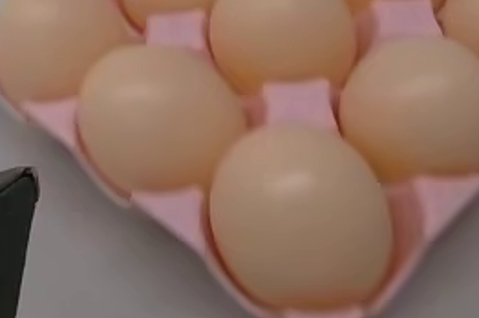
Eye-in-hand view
teleop here, will the smooth pale orange-tan egg @ [300, 218] fit between the pads at 7 cm open? True or false?
=> True
